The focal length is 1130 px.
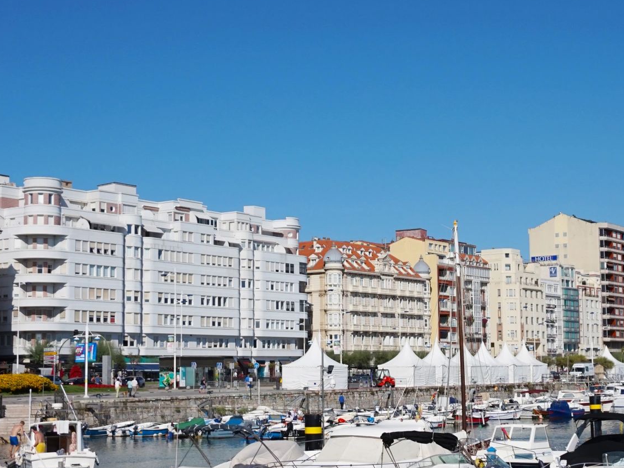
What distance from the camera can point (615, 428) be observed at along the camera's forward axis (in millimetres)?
69616

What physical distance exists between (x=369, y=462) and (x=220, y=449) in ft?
104

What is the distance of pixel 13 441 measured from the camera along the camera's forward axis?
6014 cm

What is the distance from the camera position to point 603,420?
48712 mm

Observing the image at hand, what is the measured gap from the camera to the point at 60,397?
79.3 metres

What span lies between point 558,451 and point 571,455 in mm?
13117

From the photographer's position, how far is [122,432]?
253 feet

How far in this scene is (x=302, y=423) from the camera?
2986 inches

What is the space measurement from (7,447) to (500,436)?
28953mm

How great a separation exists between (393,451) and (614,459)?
27.8 feet

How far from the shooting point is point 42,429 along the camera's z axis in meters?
56.7

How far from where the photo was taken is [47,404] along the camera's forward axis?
73.0 meters

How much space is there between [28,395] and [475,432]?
3004 cm

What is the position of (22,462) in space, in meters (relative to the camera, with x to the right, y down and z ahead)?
(-13.15, 10.40, 51.45)

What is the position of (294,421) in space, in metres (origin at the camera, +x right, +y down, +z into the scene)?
(-1.19, 12.64, 75.80)

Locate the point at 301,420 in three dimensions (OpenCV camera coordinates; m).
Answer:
(-0.73, 12.90, 78.03)

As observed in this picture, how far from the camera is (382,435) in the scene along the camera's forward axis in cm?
3557
